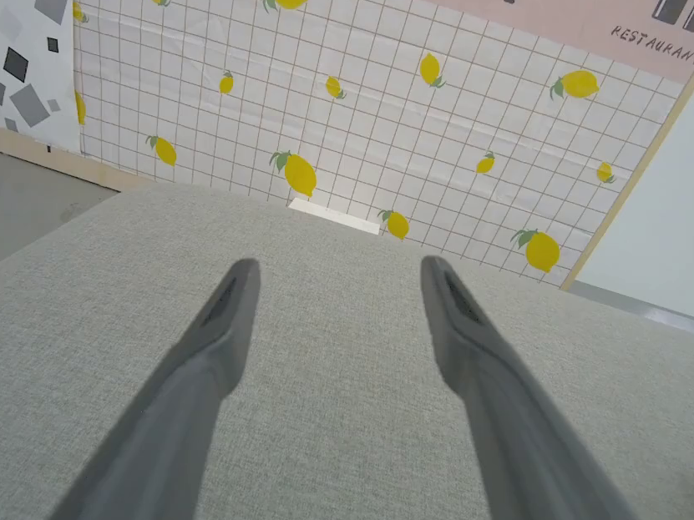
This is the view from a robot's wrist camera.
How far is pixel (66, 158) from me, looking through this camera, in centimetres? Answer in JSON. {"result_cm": 100.2}
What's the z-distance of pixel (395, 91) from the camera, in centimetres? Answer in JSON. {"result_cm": 83.1}
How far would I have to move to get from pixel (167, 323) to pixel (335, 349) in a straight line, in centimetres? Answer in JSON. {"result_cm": 11.3}
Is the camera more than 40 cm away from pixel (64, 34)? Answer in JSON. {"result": true}
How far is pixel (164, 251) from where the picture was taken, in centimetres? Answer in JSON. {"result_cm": 32.9}
